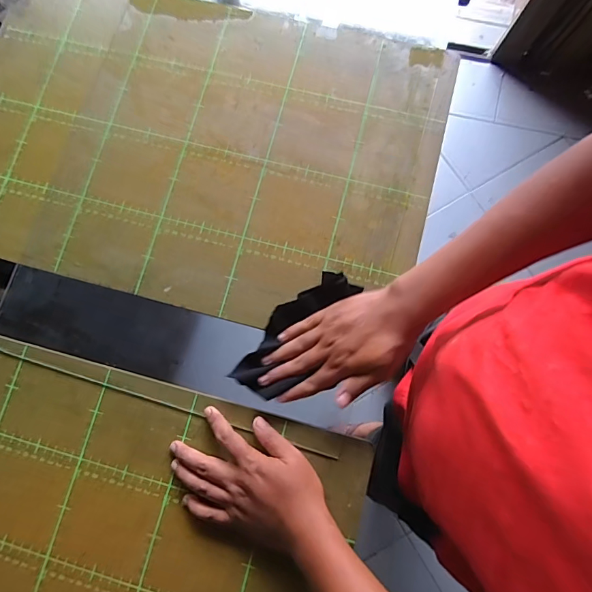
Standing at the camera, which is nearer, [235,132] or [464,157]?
[235,132]

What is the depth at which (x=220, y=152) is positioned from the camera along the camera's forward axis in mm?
510

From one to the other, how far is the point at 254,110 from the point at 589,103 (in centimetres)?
155.4

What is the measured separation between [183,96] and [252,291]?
0.869 ft

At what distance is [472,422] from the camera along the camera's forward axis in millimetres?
318

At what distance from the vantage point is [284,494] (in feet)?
1.31

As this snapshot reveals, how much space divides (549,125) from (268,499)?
5.393 ft

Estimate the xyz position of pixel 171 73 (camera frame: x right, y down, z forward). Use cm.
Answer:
(-16.0, -28.5, 52.9)

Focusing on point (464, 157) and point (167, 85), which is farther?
point (464, 157)

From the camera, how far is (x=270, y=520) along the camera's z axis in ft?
1.31

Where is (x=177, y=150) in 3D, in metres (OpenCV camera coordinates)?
(-0.146, -0.178, 0.508)

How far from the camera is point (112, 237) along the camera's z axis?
1.605ft

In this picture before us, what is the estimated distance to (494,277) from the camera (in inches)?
15.54

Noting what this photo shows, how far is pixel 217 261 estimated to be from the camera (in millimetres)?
485

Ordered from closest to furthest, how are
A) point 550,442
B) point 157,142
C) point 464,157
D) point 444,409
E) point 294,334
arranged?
point 550,442
point 444,409
point 294,334
point 157,142
point 464,157

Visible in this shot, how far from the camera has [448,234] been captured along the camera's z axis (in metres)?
1.49

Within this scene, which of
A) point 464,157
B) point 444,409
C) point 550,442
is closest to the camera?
point 550,442

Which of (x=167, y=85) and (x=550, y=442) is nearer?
(x=550, y=442)

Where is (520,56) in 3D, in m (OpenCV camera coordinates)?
(0.781, -0.840, 1.506)

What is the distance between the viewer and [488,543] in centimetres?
29.1

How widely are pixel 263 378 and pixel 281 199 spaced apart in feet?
0.69

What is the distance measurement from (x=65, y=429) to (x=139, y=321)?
141mm

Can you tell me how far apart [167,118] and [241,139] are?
0.10 m
